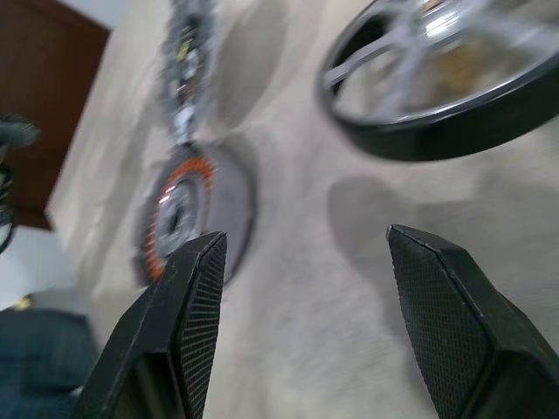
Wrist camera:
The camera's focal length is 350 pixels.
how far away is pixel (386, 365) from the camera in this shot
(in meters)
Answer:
About 0.106 meters
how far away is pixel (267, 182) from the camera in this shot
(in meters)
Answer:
About 0.174 meters
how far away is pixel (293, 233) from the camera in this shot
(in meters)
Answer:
About 0.152 meters
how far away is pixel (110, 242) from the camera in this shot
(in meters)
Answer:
About 0.342 meters
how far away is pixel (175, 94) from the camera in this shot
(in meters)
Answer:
About 0.213 meters
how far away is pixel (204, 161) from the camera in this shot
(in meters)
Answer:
About 0.189 meters
